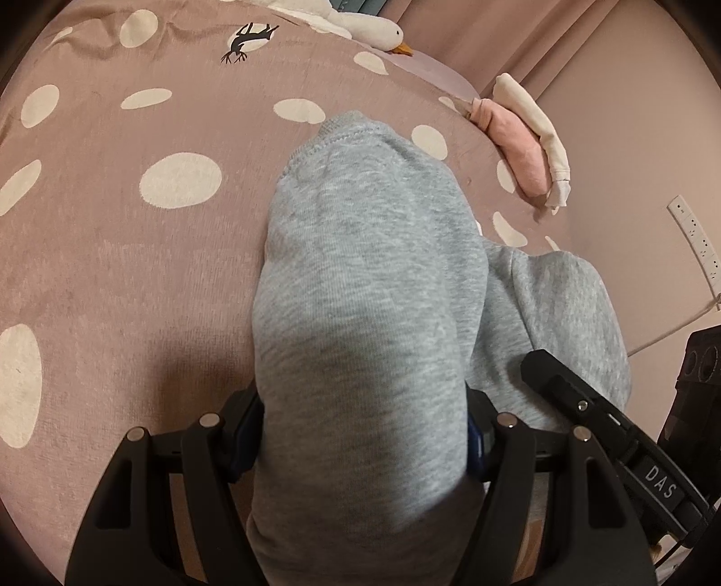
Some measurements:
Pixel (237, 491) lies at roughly 89 millimeters from the camera.
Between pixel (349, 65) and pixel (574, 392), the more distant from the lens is pixel (349, 65).
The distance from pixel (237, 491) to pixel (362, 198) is 137 millimeters.
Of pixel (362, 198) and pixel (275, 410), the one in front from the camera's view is pixel (275, 410).
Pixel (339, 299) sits 83 millimeters from the camera.
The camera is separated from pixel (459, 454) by 70 millimeters.
